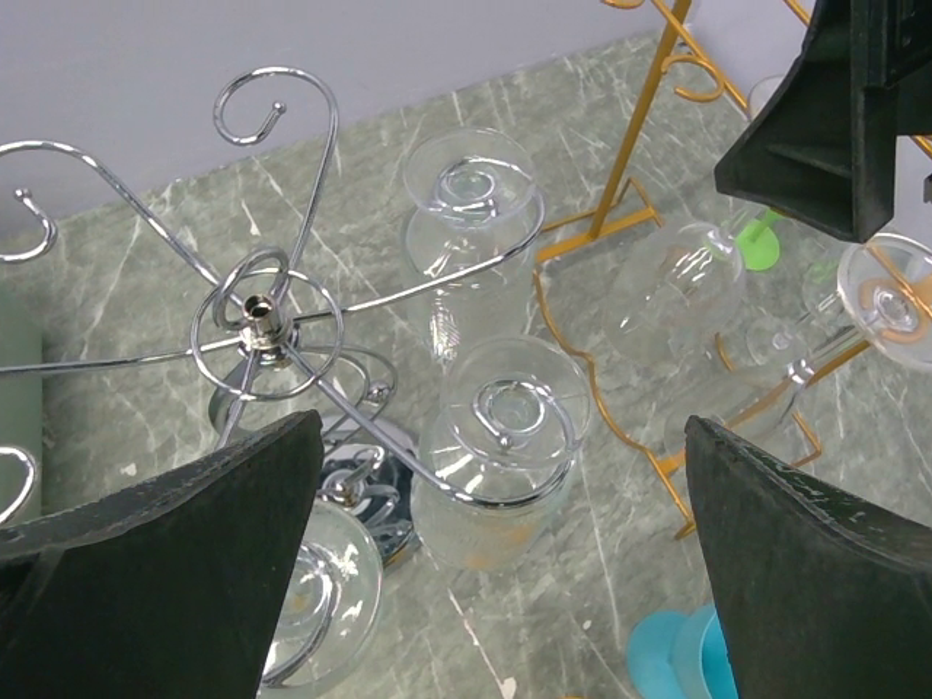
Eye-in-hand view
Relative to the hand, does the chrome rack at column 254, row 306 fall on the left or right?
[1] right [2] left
2
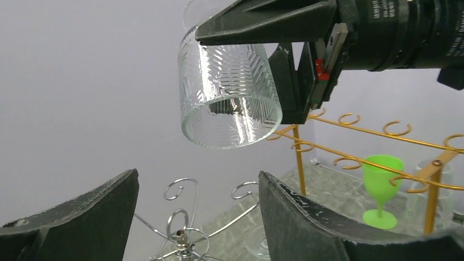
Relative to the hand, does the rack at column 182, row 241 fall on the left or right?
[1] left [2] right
1
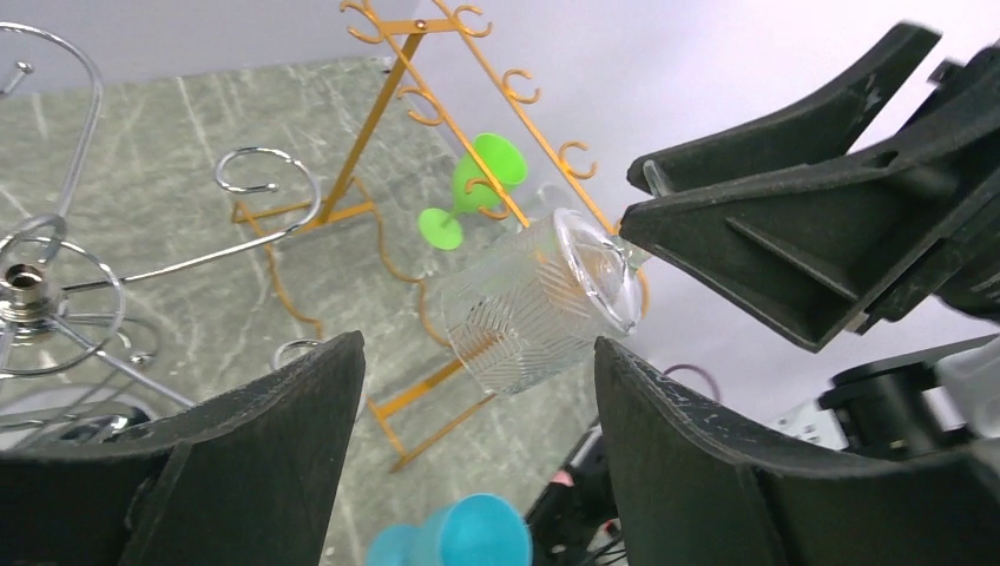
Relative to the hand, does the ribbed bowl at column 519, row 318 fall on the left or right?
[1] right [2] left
1
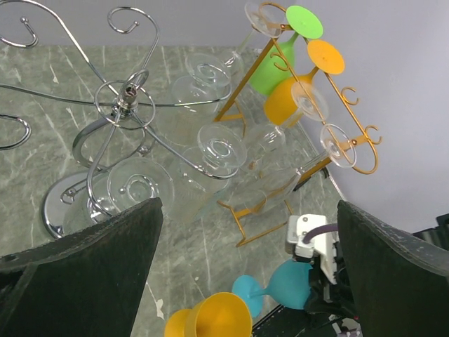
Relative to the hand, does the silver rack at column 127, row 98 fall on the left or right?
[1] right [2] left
2
